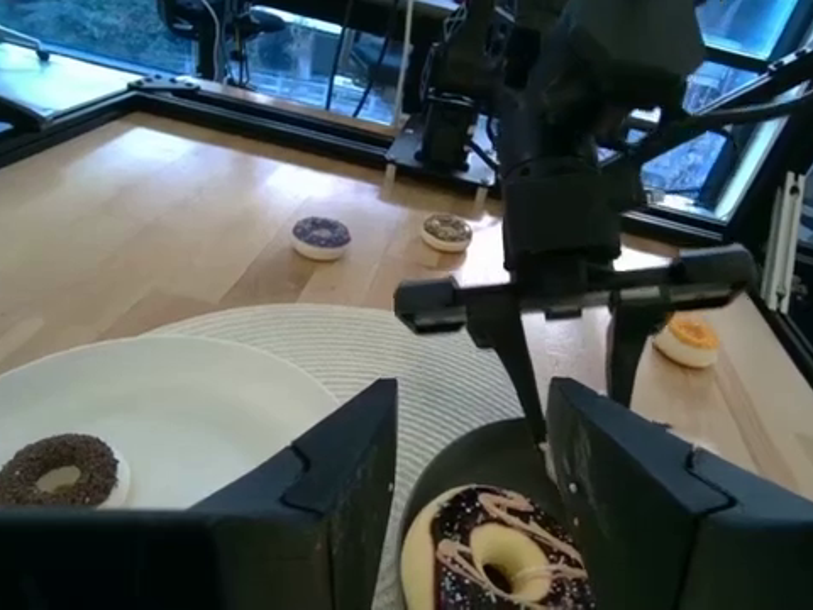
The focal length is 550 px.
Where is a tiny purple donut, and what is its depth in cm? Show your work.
Position in the image: (322, 231)
Edges: (293, 232), (348, 232)
Size in pixels = 348 - 293 = 55 px
Actual size ~ 4.4 cm
Distance = focal length * actual size / size in pixels = 550 * 4.4 / 55 = 44.0 cm
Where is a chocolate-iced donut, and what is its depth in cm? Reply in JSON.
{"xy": [80, 451], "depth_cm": 23.0}
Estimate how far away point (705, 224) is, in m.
0.629
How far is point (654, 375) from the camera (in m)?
0.407
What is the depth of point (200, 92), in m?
0.680
